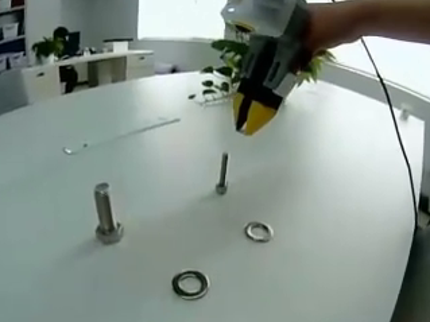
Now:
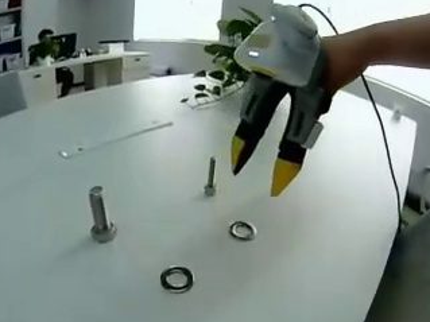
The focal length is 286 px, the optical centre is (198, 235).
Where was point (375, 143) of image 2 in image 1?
[388, 142]
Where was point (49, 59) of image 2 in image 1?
[52, 58]
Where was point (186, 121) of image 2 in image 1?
[194, 118]
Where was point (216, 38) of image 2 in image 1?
[222, 35]
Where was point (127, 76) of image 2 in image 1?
[131, 74]
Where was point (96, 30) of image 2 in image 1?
[100, 28]
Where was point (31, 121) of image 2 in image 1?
[34, 118]
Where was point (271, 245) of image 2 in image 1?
[289, 248]
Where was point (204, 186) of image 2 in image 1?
[215, 185]
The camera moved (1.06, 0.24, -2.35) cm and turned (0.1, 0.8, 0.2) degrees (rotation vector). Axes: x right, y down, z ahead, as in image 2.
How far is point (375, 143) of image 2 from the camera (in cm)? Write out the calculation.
In image 1: (388, 142)
Lens distortion: too large to triangulate
Depth by eye ≈ 77.0 cm
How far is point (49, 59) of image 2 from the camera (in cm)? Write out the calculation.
In image 1: (52, 58)
Lens distortion: too large to triangulate
Depth by eye ≈ 238.1 cm
